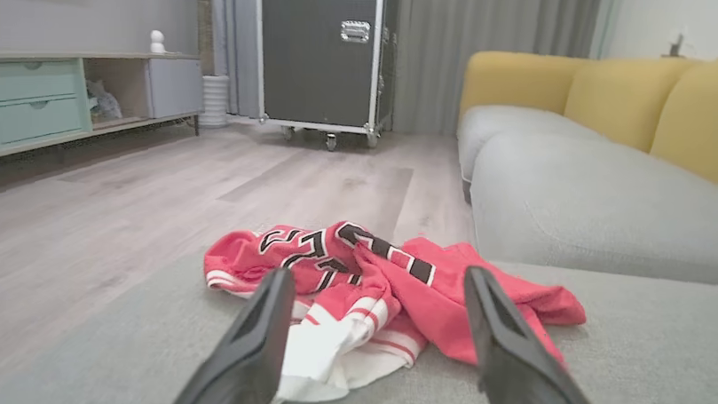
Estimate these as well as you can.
Input: How far into the scene is point [381, 48], counting from the camera, in m? Number only.
Output: 2.62
Input: does point [209, 153] sit further than 6m away from the lens
Output: No
Input: Camera distance of point [366, 125], in m? Number only.
Output: 2.70
Input: Camera-to-point [140, 383] range, in m? Number only.
Output: 0.26
